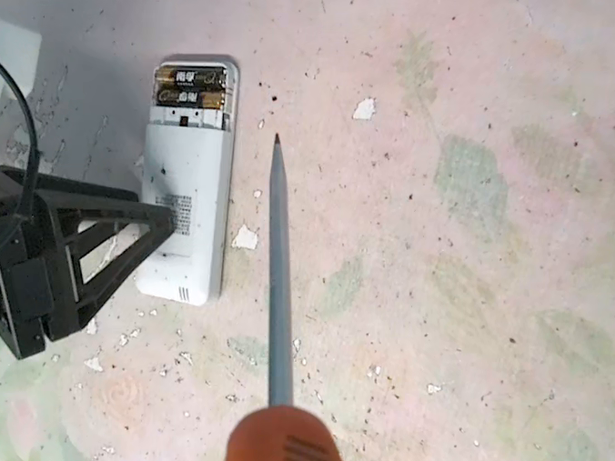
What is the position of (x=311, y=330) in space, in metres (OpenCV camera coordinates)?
(0.002, 0.053, 0.338)

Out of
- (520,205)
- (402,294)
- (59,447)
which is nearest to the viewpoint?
(520,205)

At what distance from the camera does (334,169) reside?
1.088ft

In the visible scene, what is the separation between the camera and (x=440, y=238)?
309mm

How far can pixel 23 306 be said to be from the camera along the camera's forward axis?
10.75 inches

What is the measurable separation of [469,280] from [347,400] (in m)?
0.089

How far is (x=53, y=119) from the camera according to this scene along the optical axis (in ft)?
1.351

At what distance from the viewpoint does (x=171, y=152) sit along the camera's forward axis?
1.175 feet

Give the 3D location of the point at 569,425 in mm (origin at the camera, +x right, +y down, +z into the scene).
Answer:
(120, 85, 286)

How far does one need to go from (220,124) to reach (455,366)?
0.578 ft

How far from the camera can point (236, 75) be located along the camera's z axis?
13.95 inches

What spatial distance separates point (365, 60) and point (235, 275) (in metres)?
0.132

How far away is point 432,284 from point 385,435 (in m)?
0.080

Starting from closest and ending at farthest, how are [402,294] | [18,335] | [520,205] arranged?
[18,335], [520,205], [402,294]

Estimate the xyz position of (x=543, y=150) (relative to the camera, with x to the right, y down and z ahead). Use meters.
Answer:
(0.107, -0.033, 0.291)

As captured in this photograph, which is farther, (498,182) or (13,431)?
(13,431)

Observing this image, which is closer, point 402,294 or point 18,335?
point 18,335

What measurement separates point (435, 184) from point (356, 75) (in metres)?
0.067

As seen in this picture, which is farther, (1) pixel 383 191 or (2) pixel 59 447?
(2) pixel 59 447

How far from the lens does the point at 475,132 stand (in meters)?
0.302

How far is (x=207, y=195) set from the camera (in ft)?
1.149

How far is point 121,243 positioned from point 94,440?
0.129 m

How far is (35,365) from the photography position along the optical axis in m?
0.424
